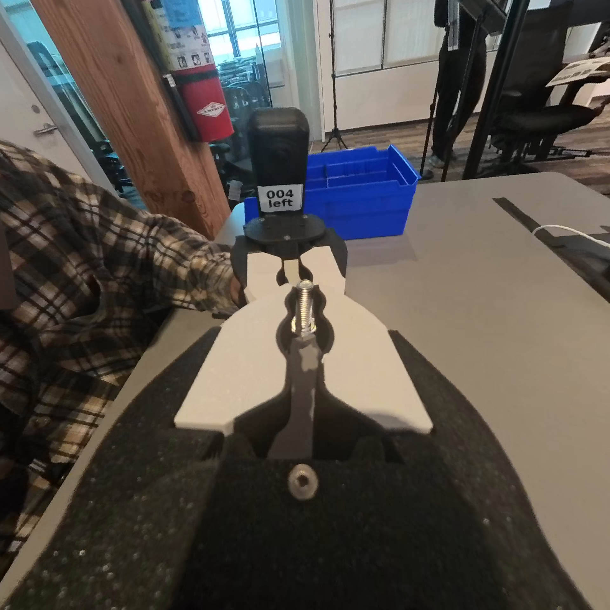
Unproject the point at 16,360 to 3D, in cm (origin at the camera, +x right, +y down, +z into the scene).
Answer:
(-27.2, 5.3, 24.2)

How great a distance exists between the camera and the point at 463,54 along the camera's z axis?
6.429 feet

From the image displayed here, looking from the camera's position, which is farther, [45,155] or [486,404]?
[45,155]

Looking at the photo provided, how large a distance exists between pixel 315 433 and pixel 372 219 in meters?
0.36

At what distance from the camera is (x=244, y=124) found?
244.7 centimetres

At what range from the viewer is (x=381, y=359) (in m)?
0.08

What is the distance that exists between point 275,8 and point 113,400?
16.393ft

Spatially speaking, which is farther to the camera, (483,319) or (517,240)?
(517,240)

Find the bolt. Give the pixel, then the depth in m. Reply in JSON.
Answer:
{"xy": [303, 308], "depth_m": 0.137}

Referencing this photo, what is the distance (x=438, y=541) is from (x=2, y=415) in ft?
1.16

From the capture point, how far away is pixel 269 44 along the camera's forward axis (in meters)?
3.56

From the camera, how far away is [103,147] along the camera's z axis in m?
3.27

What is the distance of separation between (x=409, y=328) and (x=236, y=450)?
0.982 feet

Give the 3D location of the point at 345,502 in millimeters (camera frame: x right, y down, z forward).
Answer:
(7, 36, 47)

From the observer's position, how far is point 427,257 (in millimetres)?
417

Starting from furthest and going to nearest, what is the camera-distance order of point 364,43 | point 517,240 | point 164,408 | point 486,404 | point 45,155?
point 364,43
point 45,155
point 517,240
point 486,404
point 164,408

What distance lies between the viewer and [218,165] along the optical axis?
7.196 ft

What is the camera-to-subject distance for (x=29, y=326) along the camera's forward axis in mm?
254
